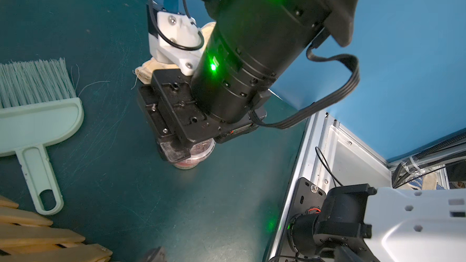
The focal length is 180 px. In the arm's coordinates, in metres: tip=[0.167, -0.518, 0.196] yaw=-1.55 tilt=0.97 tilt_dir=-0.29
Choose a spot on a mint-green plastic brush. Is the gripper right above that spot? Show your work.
Mint-green plastic brush: at (40, 107)
Going straight down, the gripper lands at: (196, 244)
Error right in the image ~ -0.208 m
Error up in the image ~ 0.147 m
Image right, in the arm's axes = (cos(yaw), sin(yaw)) = (cos(-1.55), sin(-1.55)) = (0.021, -1.000)
Image up, in the arm's axes = (-sin(yaw), cos(yaw)) = (1.000, 0.021)
Move = error right * image right + error up * image up = -0.208 * (0.021, -1.000) + 0.147 * (1.000, 0.021) = (0.143, 0.211) m
Goal = tip + move = (0.167, -0.518) + (0.143, 0.211) = (0.310, -0.307) m
Distance to move = sqrt(0.143**2 + 0.211**2) = 0.255 m
Lined up (within 0.02 m)? 0.255 >= 0.02, so no
